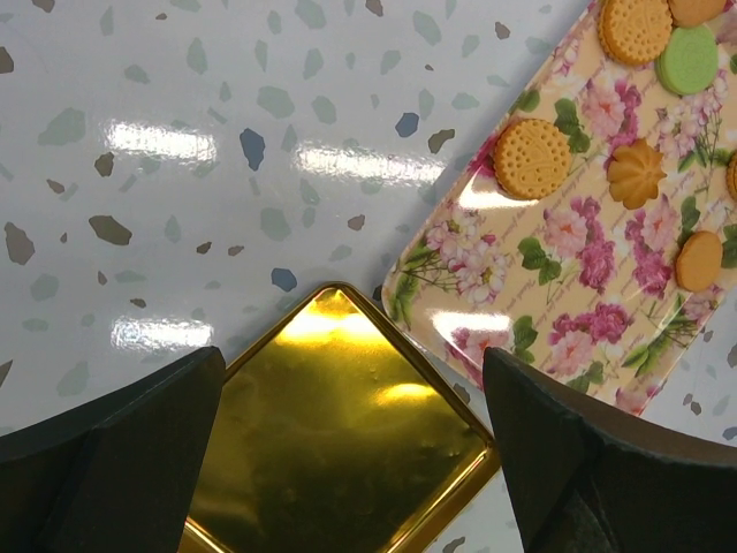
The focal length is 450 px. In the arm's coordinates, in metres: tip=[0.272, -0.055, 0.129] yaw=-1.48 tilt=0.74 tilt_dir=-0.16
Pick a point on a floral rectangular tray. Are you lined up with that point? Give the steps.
Floral rectangular tray: at (561, 279)
Spot straight below the gripper: (314, 298)
Offset right in the picture ≈ 0.161 m
Offset up in the picture ≈ 0.007 m
Picture right, in the arm's axes = (cos(yaw), sin(yaw)) = (cos(-1.48), sin(-1.48)) = (0.091, -0.996)
Picture up, in the arm's axes = (-sin(yaw), cos(yaw)) = (0.996, 0.091)
Move = offset right · picture right + offset up · picture up = 0.161 · (0.091, -0.996) + 0.007 · (0.996, 0.091) = (0.022, -0.160) m
New position = tip + move = (0.272, -0.055) + (0.022, -0.160) = (0.294, -0.215) m
Distance to move = √(0.022² + (-0.160)²) = 0.162 m
Lined up (within 0.02 m)? 0.162 ≥ 0.02, so no
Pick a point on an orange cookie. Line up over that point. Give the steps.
Orange cookie: at (531, 154)
Spot straight below the gripper: (314, 298)
Offset right in the picture ≈ 0.127 m
Offset up in the picture ≈ 0.084 m
Picture right, in the arm's axes = (cos(yaw), sin(yaw)) = (cos(-1.48), sin(-1.48)) = (0.091, -0.996)
Picture up, in the arm's axes = (-sin(yaw), cos(yaw)) = (0.996, 0.091)
Move = offset right · picture right + offset up · picture up = 0.127 · (0.091, -0.996) + 0.084 · (0.996, 0.091) = (0.095, -0.119) m
New position = tip + move = (0.272, -0.055) + (0.095, -0.119) = (0.367, -0.174) m
Distance to move = √(0.095² + (-0.119)²) = 0.152 m
Lined up to begin with (within 0.02 m)? 0.152 ≥ 0.02, so no
